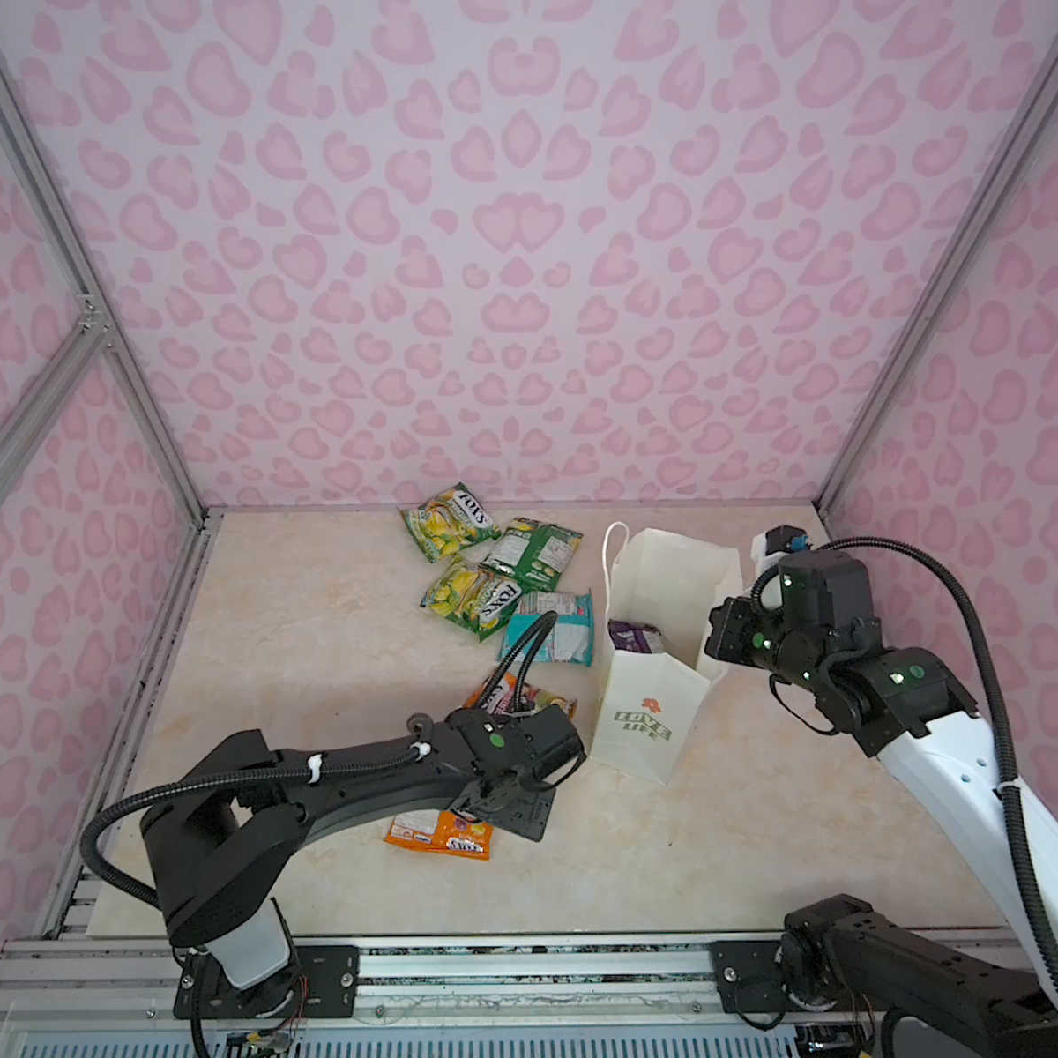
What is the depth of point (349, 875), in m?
0.824
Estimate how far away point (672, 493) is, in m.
1.253
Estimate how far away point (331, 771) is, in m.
0.489
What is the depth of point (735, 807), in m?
0.884
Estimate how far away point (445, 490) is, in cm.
121.7
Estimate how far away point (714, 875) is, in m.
0.825
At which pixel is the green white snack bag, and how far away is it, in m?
(540, 556), 1.120 m
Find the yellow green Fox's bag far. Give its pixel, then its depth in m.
(450, 521), 1.168 m
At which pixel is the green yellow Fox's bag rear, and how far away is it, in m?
(471, 596), 1.053 m
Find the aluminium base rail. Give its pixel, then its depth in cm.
(418, 995), 73.7 cm
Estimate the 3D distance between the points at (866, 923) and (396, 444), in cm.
92.0
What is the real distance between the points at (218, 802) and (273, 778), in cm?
6.1
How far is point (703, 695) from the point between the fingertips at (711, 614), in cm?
10.4
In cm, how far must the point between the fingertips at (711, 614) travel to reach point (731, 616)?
10.9
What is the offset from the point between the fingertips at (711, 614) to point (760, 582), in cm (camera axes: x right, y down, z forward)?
0.0, -4.1, -13.2
